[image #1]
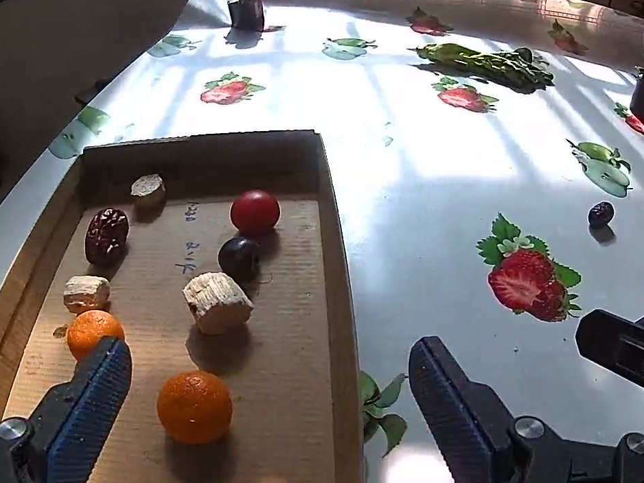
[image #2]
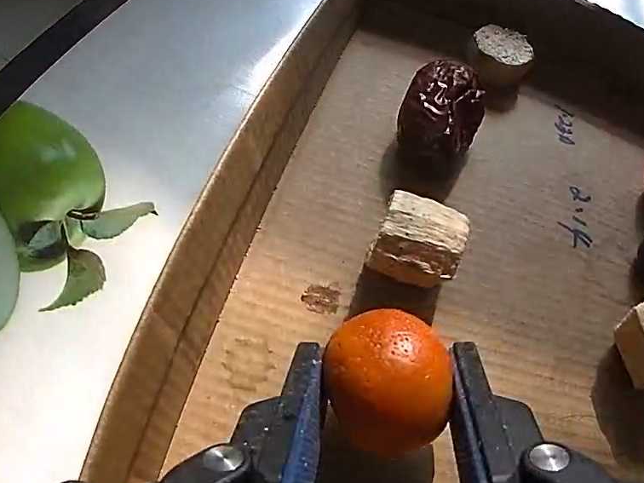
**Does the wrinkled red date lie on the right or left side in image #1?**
left

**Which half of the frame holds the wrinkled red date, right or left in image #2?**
right

